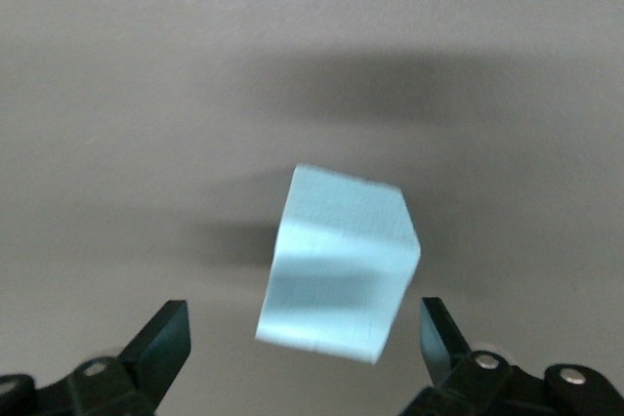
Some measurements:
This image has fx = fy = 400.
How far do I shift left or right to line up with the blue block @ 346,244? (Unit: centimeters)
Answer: right by 1.6
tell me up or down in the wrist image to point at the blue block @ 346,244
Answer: up
